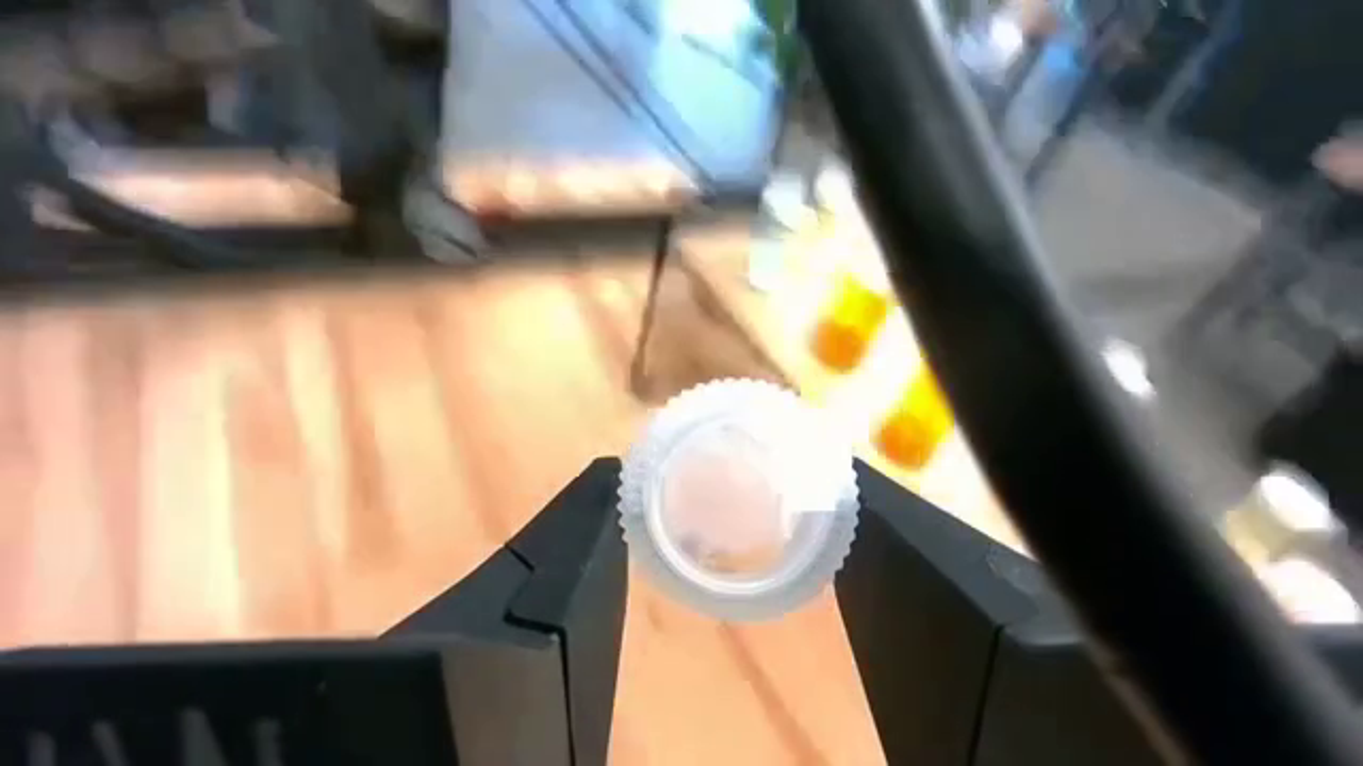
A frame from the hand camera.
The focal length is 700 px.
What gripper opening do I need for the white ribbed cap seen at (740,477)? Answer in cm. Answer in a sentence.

For the white ribbed cap seen at (740,477), the width is 3.1 cm.

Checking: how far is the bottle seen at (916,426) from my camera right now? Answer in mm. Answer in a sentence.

The distance between the lens and the bottle seen at (916,426) is 357 mm.

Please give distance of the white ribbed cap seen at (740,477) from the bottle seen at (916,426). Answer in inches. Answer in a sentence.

Measured point to point, the white ribbed cap seen at (740,477) and the bottle seen at (916,426) are 11.5 in apart.

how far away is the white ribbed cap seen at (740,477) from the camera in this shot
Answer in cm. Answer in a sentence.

The camera is separated from the white ribbed cap seen at (740,477) by 9.0 cm.

